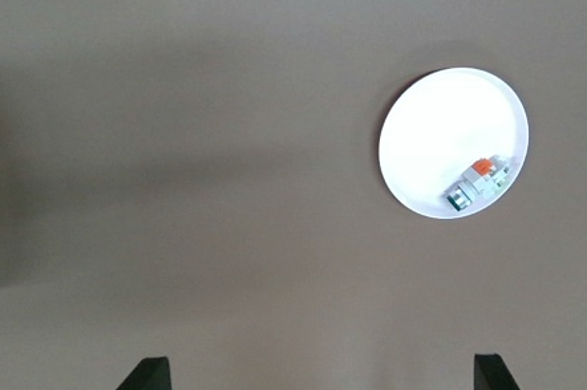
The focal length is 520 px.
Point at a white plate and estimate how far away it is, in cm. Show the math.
Position in the image: (457, 117)
Edges: (398, 198), (509, 88)
Size in pixels = sqrt((509 - 398)^2 + (198 - 88)^2) = 156 px
Real size ≈ 18.5 cm
Distance = focal length * real size / size in pixels = 520 * 18.5 / 156 = 61.7 cm
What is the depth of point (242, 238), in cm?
61.7
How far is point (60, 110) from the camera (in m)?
0.53
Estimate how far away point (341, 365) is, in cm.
70.6
